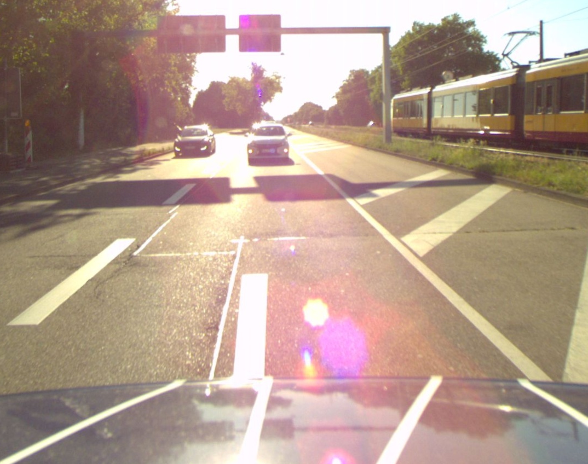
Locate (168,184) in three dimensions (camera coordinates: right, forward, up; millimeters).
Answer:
(-3513, 13623, 1316)

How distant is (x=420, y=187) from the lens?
1263 centimetres

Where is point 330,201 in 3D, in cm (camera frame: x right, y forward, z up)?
(76, 1090, 68)

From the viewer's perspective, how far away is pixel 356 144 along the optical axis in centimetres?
2976

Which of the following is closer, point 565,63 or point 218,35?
point 565,63

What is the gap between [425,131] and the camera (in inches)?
1349

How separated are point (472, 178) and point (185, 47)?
1759 cm

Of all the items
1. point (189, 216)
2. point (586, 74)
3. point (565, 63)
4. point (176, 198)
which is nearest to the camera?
point (189, 216)

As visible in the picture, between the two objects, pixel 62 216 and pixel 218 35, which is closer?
pixel 62 216

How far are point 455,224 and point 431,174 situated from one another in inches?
290

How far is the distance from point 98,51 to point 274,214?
2281 centimetres

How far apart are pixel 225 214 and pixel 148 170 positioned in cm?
985

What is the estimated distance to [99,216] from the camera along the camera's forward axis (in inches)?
369

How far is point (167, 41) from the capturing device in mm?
24475

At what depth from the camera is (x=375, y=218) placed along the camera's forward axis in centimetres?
895

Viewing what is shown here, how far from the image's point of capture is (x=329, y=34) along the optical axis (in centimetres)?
2386

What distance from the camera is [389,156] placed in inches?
835

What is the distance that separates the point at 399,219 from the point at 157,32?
1973 cm

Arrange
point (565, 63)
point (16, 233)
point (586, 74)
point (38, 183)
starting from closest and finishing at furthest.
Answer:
point (16, 233)
point (38, 183)
point (586, 74)
point (565, 63)

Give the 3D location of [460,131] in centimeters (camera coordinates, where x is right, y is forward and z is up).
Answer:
(933, 2824, 574)

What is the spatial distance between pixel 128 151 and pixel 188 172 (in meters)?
11.9

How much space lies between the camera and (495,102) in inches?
1121

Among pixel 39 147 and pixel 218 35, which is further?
pixel 218 35
